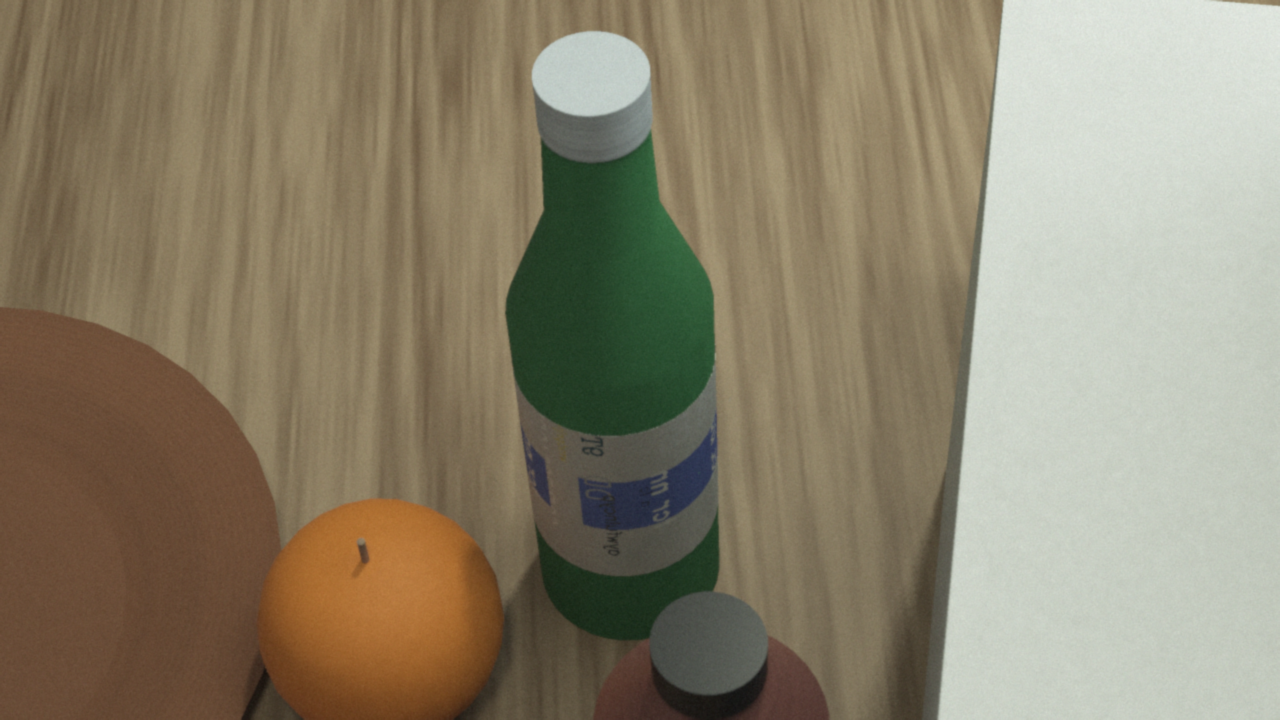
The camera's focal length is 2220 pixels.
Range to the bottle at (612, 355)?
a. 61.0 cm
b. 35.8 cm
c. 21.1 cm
a.
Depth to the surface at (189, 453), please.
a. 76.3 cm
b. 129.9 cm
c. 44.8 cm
a.
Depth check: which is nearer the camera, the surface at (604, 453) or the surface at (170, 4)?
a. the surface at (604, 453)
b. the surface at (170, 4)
a.
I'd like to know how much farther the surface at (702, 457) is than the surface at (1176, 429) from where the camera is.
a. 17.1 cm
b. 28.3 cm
a.
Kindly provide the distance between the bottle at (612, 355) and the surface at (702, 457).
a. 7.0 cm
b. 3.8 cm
a.
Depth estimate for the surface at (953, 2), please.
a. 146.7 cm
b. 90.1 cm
b.
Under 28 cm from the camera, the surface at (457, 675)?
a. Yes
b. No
b.
